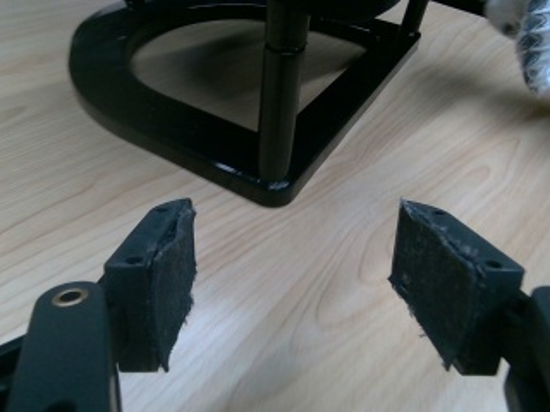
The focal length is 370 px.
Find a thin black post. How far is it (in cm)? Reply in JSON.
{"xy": [287, 21], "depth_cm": 14.1}
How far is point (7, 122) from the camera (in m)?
0.22
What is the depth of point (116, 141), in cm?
21.4
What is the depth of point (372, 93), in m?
0.25
